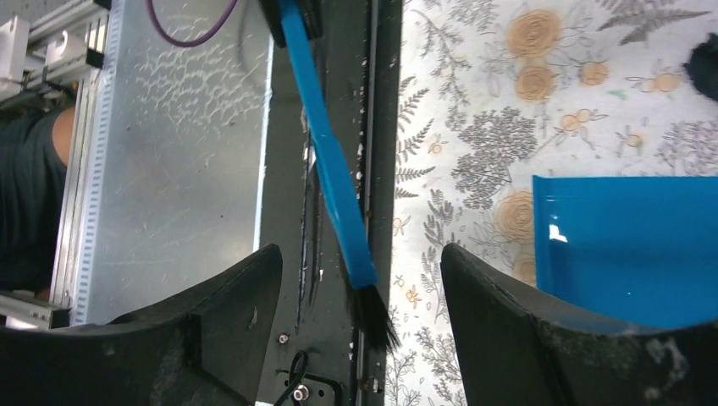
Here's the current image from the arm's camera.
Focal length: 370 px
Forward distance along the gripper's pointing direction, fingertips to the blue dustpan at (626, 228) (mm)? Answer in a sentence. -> Along the tool axis, the blue dustpan at (626, 228) sits beyond the tool tip by 65 millimeters.
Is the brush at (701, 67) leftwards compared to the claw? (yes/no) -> No.
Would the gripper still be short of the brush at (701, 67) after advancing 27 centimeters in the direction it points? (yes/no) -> No.
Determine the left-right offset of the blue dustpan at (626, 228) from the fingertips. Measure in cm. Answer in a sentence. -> The TCP must translate sideways to align with the blue dustpan at (626, 228), by 18.0 centimeters right.
